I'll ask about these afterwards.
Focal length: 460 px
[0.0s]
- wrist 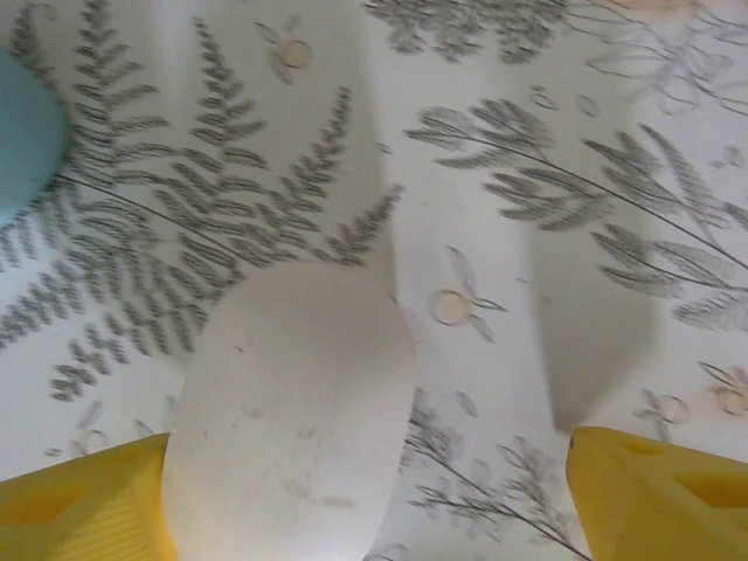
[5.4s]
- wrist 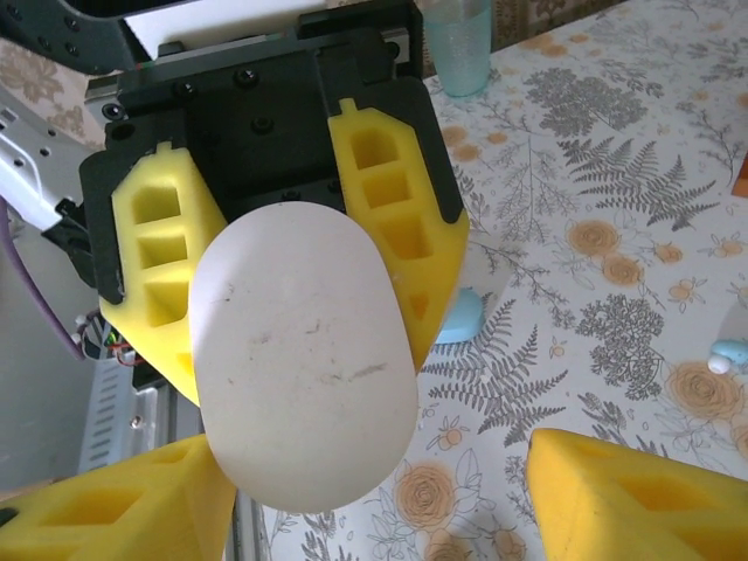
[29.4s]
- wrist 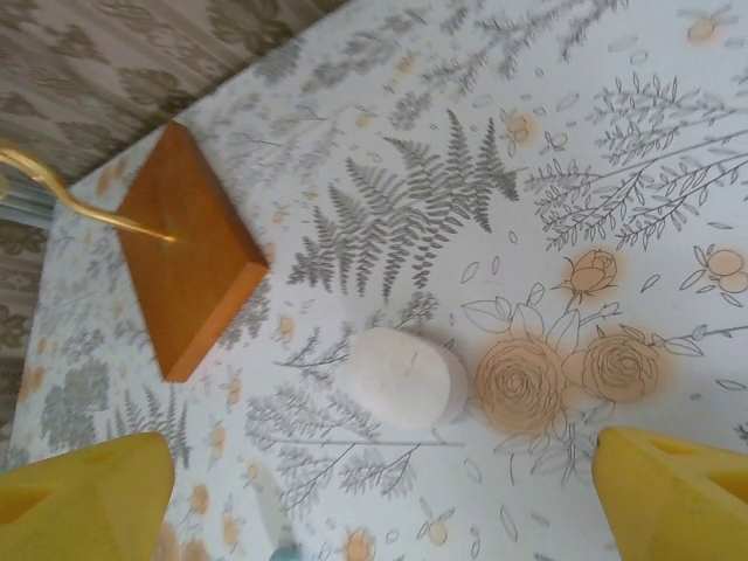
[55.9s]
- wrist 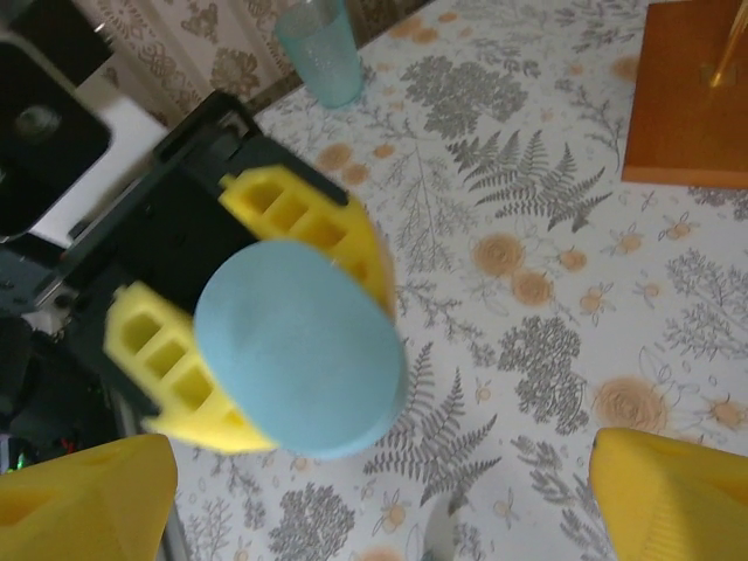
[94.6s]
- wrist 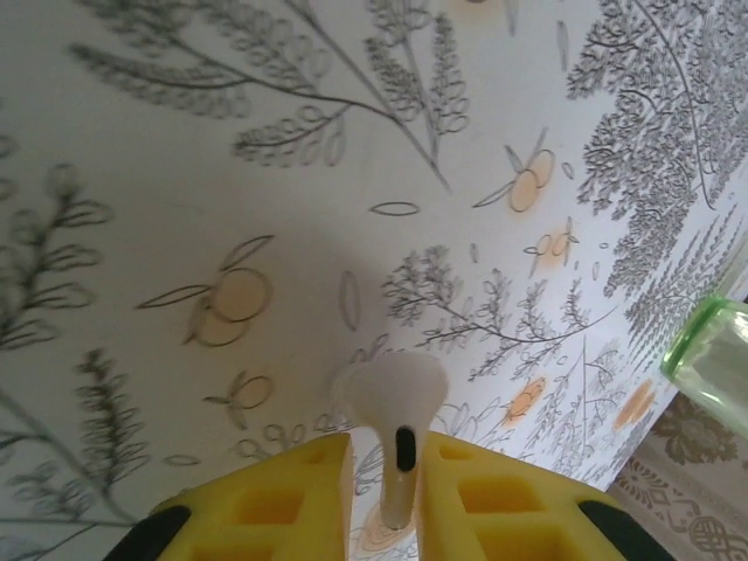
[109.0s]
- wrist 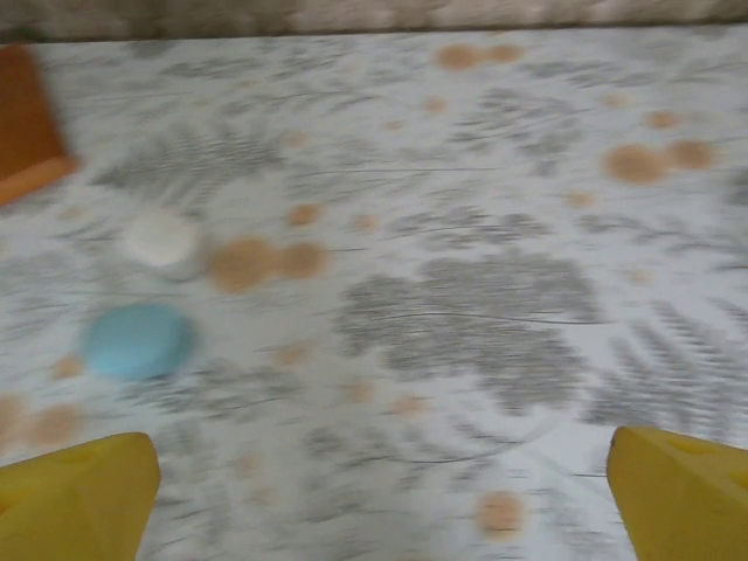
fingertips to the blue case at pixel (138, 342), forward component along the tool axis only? 14.8 cm.
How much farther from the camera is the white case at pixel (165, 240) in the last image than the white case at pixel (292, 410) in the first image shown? 20.9 cm.
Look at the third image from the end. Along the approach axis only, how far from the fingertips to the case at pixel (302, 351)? 1.8 cm.
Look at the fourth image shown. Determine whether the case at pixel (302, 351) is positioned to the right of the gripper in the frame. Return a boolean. False
